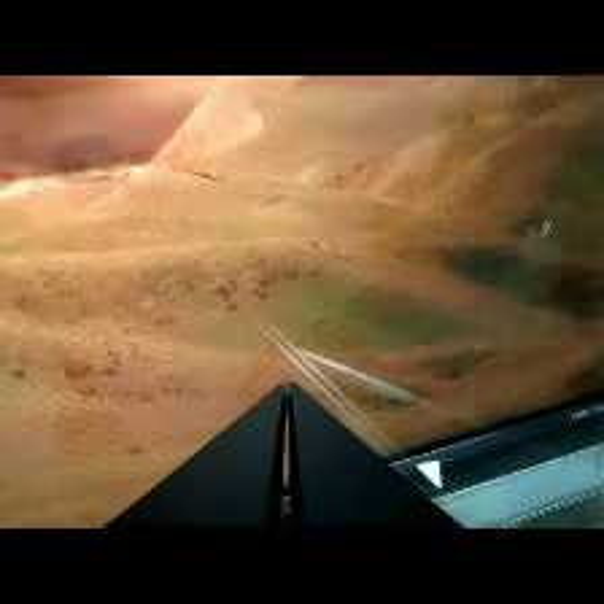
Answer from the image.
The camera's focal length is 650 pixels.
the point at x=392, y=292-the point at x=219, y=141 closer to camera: the point at x=219, y=141
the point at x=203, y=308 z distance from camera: 33.2 centimeters
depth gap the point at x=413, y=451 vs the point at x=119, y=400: 6.9 centimeters
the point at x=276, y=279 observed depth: 34.0 centimeters
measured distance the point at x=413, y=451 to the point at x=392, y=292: 10.6 centimeters
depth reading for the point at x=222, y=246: 32.6 centimeters
